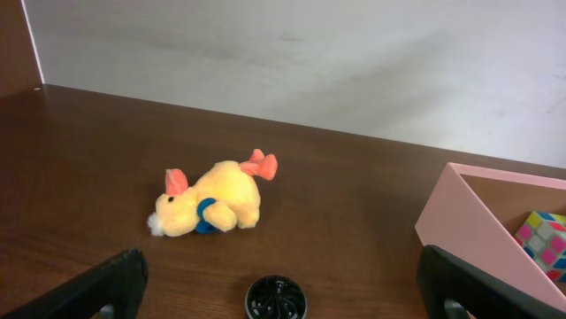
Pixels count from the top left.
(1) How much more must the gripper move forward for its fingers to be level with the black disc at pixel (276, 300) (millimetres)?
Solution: 91
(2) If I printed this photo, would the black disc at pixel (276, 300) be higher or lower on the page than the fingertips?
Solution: lower
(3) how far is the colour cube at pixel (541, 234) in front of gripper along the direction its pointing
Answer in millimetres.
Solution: 189
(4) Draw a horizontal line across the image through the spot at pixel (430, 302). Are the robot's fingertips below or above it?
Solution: above
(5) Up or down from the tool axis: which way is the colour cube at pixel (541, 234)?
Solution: down
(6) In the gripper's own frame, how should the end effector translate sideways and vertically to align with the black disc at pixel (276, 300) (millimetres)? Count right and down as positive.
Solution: [-6, 136]
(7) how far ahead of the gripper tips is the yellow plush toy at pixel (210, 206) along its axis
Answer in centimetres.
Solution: 17.7
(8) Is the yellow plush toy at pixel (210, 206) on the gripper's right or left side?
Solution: left
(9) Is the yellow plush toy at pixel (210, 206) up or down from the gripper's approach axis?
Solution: down
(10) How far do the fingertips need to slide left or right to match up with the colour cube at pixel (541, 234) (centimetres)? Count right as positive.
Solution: 29.9
